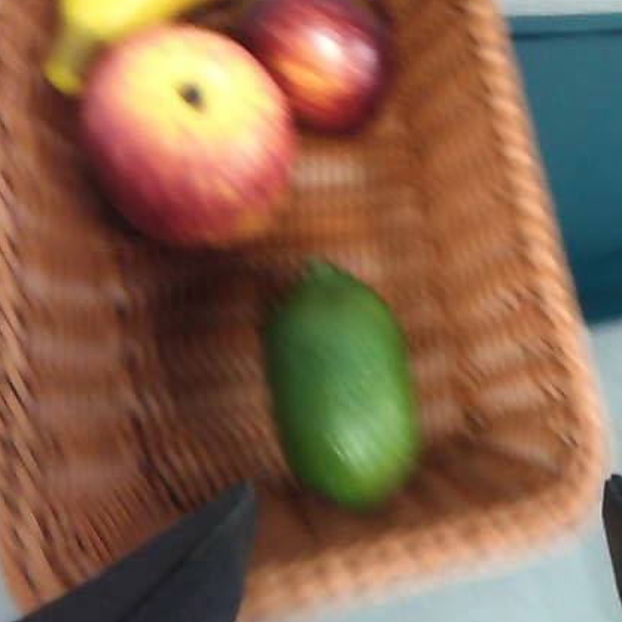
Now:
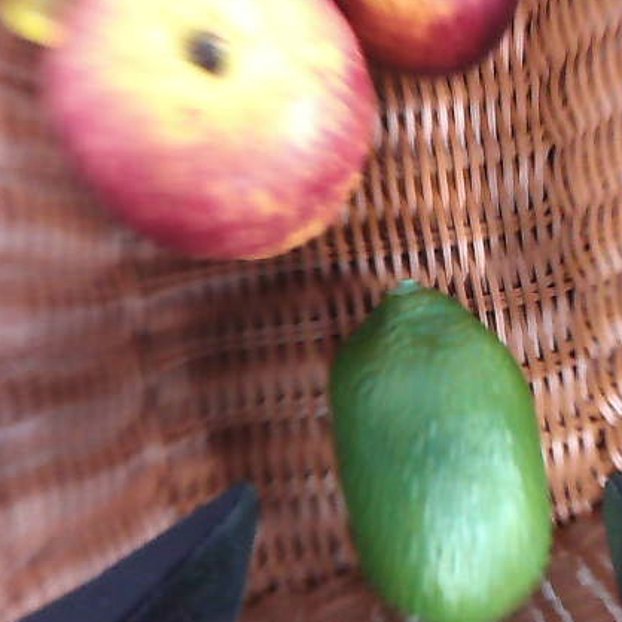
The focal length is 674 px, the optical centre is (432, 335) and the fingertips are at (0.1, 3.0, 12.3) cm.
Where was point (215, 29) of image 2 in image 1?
[197, 82]
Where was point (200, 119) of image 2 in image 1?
[185, 134]
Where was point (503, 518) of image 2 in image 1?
[385, 411]
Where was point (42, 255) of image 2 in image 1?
[59, 236]
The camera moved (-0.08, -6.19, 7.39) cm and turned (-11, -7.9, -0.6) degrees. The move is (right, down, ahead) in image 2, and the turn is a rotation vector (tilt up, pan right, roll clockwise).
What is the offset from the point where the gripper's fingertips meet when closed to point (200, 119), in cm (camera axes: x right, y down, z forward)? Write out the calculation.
Match in image 1: (185, 134)
Lens distortion: small
With the camera's turn undone = (185, 134) rotated by (11, 7.9, 0.6) degrees = (274, -8)
Parallax in y = -8 - 119 = -127 px
Pixels from centre = -8 - 335 = -343 px
Depth = (focal length * move down - pixels from centre * move ahead) / parallax = (674 * (-6.19) - (-343) * 7.39) / (-127) = (-4172.06 - (-2534.77)) / (-127) = -1637.29 / (-127) = 12.9 cm
Right of the camera = (x - centre x) * depth / focal length = (200 - 432) * 12.9 / 674 = -4.4 cm
Down from the camera = (y - centre y) * depth / focal length = (119 - 335) * 12.9 / 674 = -4.1 cm
From the fingertips = (right, down, depth) - fingertips = (-4.4, -4.1, 12.9) - (0.1, 3.0, 12.3) = (-4.5, -7.1, 0.6) cm
Between the fingers? no
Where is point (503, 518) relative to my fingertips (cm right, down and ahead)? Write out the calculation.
Match in image 1: (385, 411)
Lens distortion: small
With the camera's turn undone = (385, 411) rotated by (11, 7.9, 0.6) degrees = (478, 281)
Parallax in y = 281 - 518 = -237 px
Pixels from centre = 281 - 335 = -54 px
Depth = (focal length * move down - pixels from centre * move ahead) / parallax = (674 * (-6.19) - (-54) * 7.39) / (-237) = (-4172.06 - (-399.06)) / (-237) = -3773 / (-237) = 15.9 cm
Right of the camera = (x - centre x) * depth / focal length = (503 - 432) * 15.9 / 674 = 1.7 cm
Down from the camera = (y - centre y) * depth / focal length = (518 - 335) * 15.9 / 674 = 4.3 cm
From the fingertips = (right, down, depth) - fingertips = (1.7, 4.3, 15.9) - (0.1, 3.0, 12.3) = (1.6, 1.3, 3.6) cm
Between the fingers? no
